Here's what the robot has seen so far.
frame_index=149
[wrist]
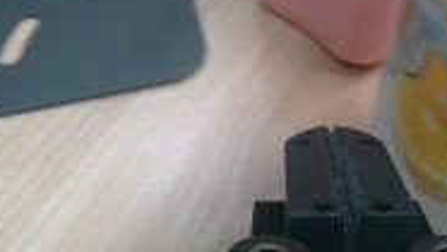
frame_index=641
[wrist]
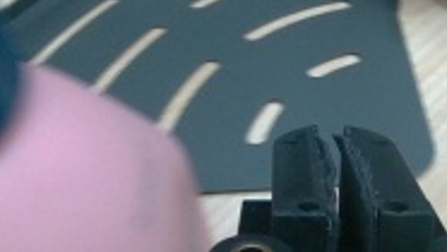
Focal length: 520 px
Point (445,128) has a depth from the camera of 21 centimeters.
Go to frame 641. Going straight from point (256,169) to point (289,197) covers 12 centimeters.
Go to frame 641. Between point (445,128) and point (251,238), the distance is 16 centimeters.
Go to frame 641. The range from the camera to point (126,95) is 24 centimeters.
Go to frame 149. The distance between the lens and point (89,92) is 19 centimeters.
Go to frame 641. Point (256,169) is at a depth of 20 centimeters.
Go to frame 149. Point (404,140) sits 11 centimeters from the camera.
